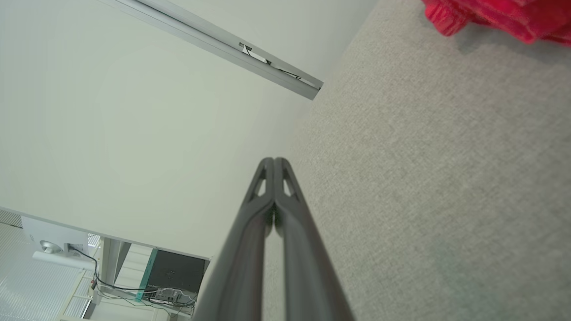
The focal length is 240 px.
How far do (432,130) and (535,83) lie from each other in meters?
0.058

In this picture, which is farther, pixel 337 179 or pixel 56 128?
pixel 56 128

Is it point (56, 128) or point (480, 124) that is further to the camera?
point (56, 128)

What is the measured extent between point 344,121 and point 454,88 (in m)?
0.121

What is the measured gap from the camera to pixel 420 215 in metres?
0.159

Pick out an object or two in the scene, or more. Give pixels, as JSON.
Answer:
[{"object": "dark box", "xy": [175, 272]}]

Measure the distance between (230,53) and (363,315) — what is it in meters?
0.631

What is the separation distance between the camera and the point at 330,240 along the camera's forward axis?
22.6 centimetres

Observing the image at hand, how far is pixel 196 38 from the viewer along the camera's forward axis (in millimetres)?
592

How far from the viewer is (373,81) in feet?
0.831

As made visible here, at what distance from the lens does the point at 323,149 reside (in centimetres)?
29.5

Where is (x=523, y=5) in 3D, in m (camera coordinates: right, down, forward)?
(0.108, -0.070, 0.103)

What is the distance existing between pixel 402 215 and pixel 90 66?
2.668 ft

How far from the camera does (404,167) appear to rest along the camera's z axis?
180 mm

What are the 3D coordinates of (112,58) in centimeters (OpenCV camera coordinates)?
(-46.2, -27.2, 60.8)

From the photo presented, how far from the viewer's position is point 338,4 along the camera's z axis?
0.563 meters

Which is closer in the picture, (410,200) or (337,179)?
(410,200)

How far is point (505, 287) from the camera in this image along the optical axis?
0.369ft
